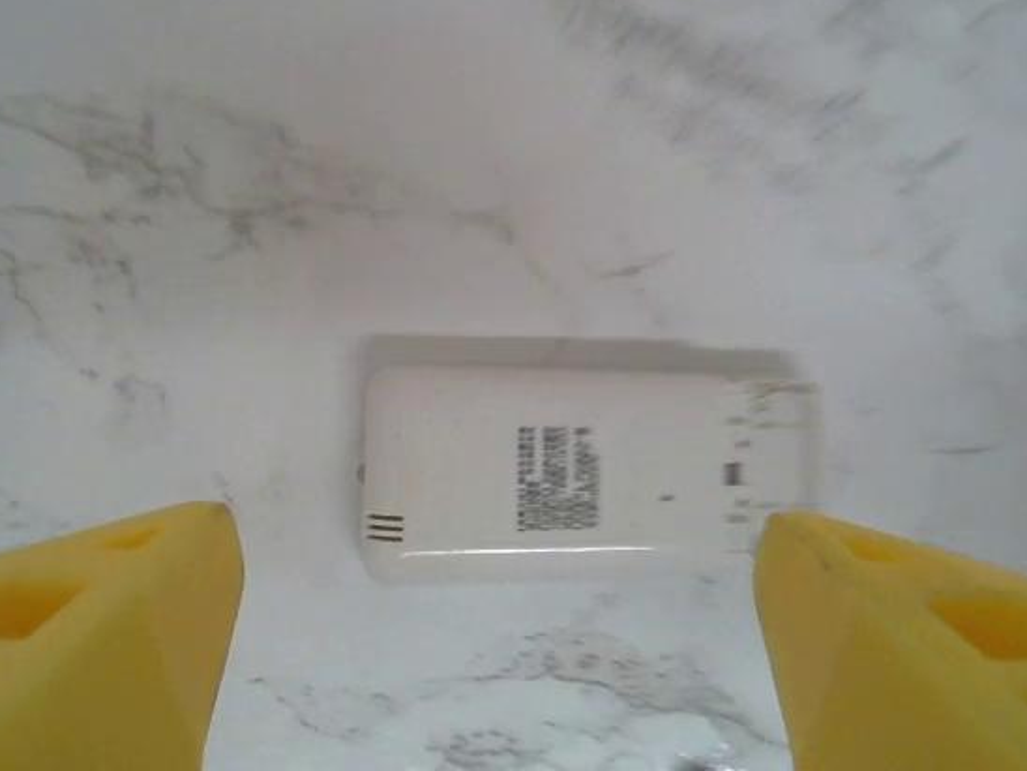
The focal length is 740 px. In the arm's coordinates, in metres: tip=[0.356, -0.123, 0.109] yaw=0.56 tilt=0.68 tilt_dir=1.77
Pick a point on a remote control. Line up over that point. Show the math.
Remote control: pixel (542, 475)
Spot straight below the gripper: (407, 479)
Error right in the picture ≈ 0.034 m
Error up in the picture ≈ 0.001 m
Picture right, in the arm's axes = (cos(yaw), sin(yaw)) = (cos(0.56), sin(0.56)) = (0.847, 0.531)
Picture up, in the arm's axes = (-sin(yaw), cos(yaw)) = (-0.531, 0.847)
Move = error right · picture right + error up · picture up = 0.034 · (0.847, 0.531) + 0.001 · (-0.531, 0.847) = (0.028, 0.019) m
Goal = tip + move = (0.356, -0.123) + (0.028, 0.019) = (0.384, -0.104) m
Length of the move = √(0.028² + 0.019²) = 0.034 m
Lined up before the move (within 0.02 m)? 0.034 ≥ 0.02, so no
